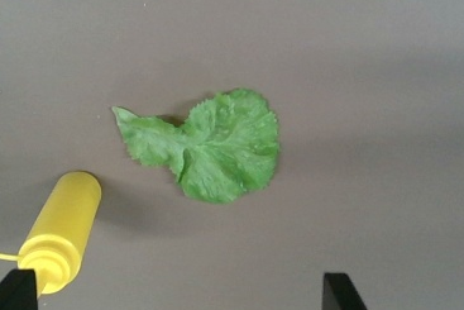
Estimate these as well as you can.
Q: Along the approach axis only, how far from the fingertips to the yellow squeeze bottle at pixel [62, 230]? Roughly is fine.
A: 22 centimeters
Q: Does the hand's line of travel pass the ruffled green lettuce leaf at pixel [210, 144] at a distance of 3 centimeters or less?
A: yes
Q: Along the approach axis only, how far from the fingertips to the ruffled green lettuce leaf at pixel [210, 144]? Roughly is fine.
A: 32 centimeters
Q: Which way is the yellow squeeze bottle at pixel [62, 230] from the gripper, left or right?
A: left
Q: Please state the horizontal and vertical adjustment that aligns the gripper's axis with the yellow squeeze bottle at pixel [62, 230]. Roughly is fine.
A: 11 centimeters left, 7 centimeters down
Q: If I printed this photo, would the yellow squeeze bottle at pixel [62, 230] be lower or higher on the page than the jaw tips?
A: higher
